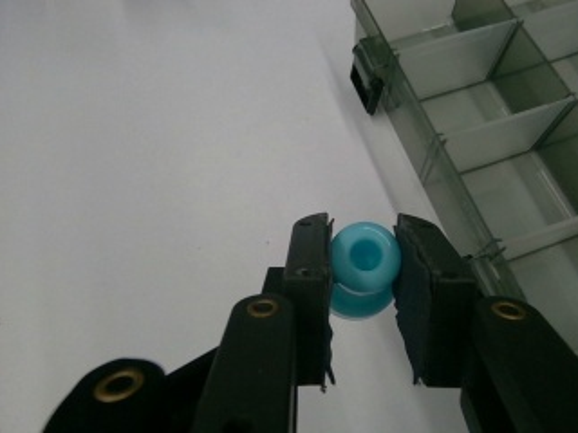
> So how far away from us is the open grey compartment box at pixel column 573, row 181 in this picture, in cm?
The depth is 17.0 centimetres.
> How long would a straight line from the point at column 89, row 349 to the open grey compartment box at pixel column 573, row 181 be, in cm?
23.4 centimetres or so.
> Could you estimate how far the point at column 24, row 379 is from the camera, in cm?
18.1 centimetres or so.
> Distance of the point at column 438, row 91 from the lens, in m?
Close to 0.206 metres.
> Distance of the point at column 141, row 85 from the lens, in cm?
Looks like 23.9 centimetres.
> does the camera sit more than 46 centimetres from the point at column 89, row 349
nope
